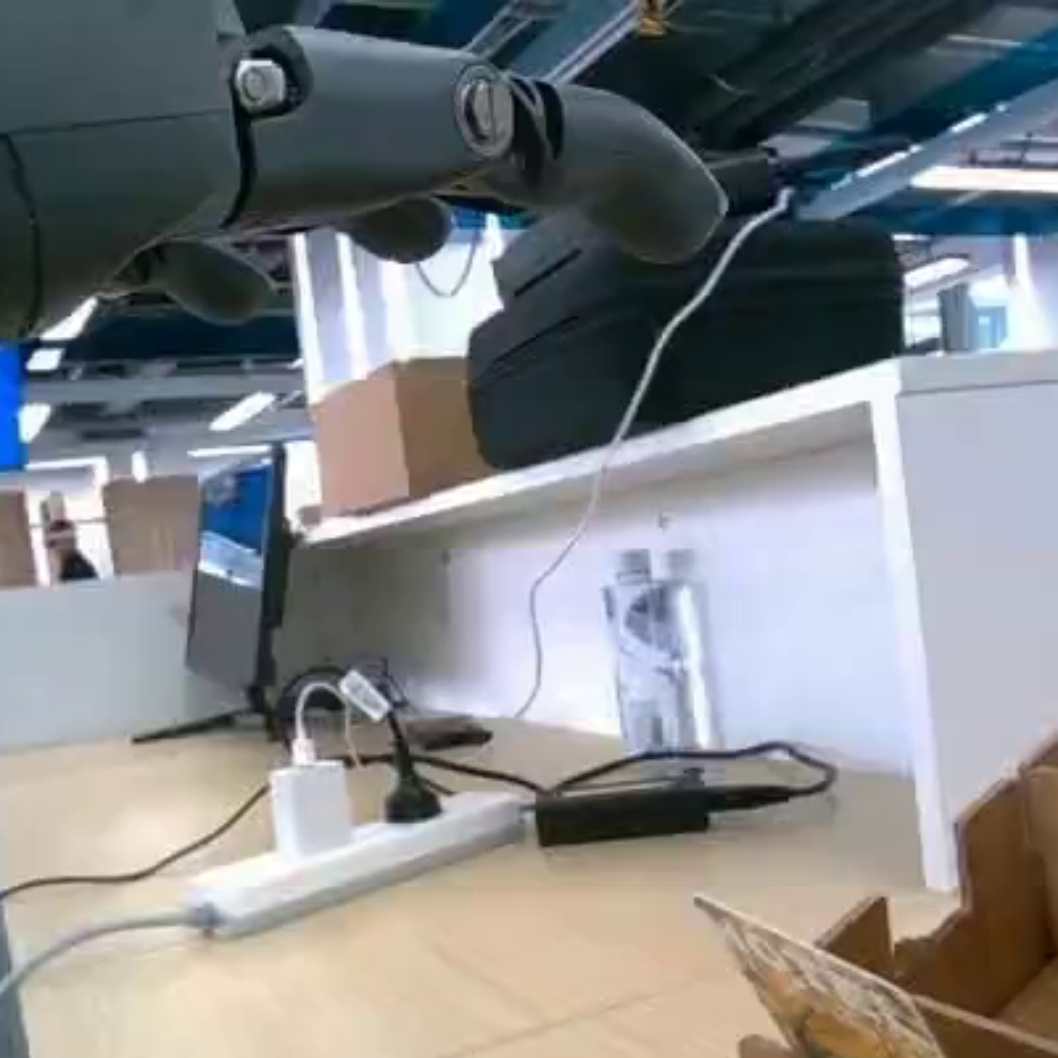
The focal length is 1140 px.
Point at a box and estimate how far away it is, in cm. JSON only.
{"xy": [397, 447], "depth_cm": 96.2}
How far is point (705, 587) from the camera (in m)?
0.911
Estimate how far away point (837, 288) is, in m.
0.634
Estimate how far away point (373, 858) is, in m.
0.652
